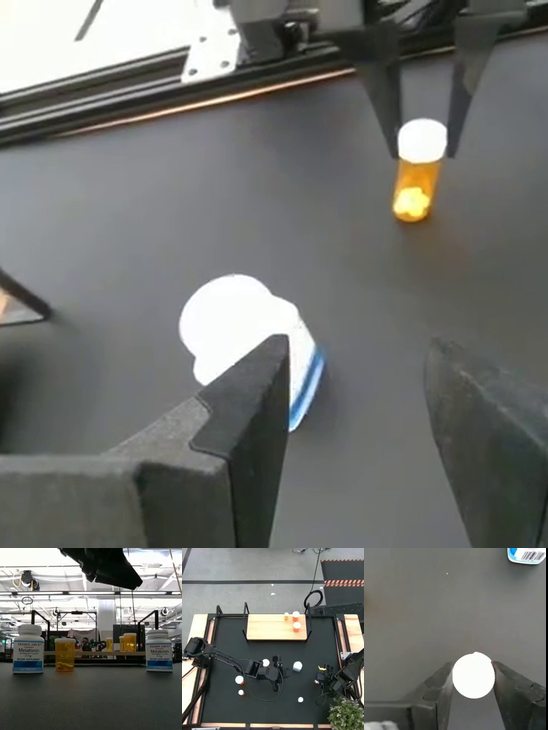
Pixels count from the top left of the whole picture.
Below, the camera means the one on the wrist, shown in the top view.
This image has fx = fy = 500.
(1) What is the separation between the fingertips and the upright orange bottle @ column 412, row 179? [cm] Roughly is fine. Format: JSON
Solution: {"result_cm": 20}
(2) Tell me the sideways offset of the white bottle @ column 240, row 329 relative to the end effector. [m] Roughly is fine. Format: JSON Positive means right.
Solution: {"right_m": -0.04}
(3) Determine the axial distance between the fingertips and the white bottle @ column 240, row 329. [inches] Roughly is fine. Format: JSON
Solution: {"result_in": 4}
